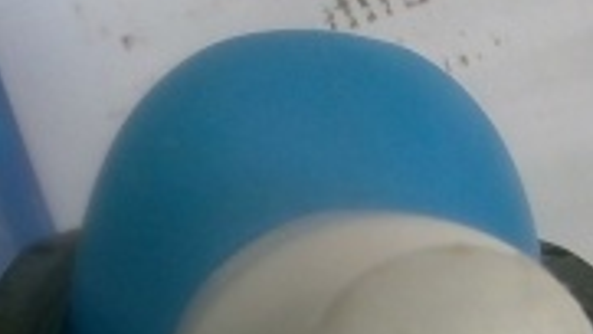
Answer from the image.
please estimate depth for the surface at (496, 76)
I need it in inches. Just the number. 17.4
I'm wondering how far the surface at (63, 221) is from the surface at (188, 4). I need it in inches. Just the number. 5.6
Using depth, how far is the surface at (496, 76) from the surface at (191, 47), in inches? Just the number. 7.1
